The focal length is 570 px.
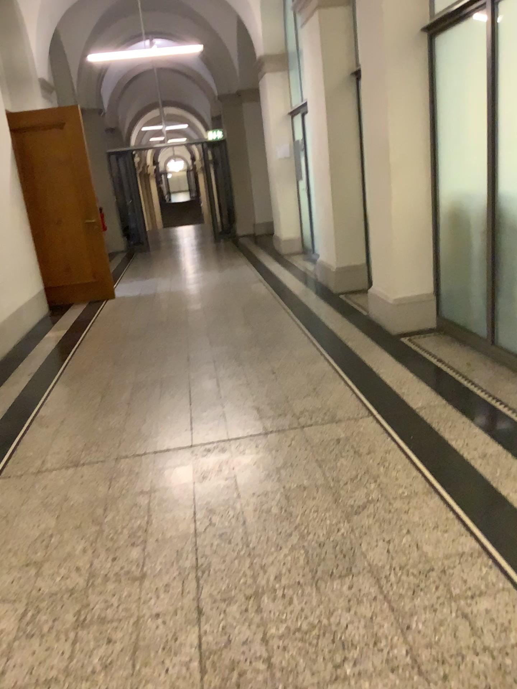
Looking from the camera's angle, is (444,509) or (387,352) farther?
(387,352)

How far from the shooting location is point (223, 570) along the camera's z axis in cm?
208

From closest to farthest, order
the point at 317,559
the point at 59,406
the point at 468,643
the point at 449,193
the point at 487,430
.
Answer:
the point at 468,643, the point at 317,559, the point at 487,430, the point at 59,406, the point at 449,193

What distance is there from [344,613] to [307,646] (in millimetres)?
172

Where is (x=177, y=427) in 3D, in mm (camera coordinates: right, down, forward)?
(-478, 500, 3344)

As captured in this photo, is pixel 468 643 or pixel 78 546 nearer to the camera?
pixel 468 643

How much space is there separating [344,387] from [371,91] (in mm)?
2206

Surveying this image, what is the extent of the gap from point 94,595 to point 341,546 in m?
0.91

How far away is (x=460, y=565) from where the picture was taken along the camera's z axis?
1.97 meters

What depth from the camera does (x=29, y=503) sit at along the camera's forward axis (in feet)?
8.84

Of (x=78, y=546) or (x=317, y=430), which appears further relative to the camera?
(x=317, y=430)

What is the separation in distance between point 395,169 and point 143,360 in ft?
8.09

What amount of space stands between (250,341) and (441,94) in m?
2.36

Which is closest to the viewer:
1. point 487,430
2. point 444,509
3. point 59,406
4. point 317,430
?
point 444,509

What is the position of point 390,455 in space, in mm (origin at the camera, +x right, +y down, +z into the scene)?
(630, 541, 2754)

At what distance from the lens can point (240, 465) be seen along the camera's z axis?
111 inches

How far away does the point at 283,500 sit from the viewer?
248cm

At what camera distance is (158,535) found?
233 centimetres

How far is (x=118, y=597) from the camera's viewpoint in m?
2.00

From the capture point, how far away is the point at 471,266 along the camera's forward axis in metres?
3.85

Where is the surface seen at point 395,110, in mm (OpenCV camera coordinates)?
(993, -1692, 4168)

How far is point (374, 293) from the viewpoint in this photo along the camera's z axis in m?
4.77

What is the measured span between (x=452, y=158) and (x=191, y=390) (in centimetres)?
245
